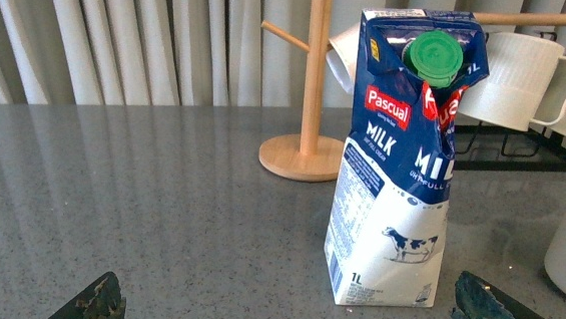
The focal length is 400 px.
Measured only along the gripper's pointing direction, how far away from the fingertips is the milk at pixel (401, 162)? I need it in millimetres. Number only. 141
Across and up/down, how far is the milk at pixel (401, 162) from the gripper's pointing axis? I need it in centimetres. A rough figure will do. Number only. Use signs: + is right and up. [9, -3]
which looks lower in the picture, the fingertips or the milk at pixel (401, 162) the fingertips
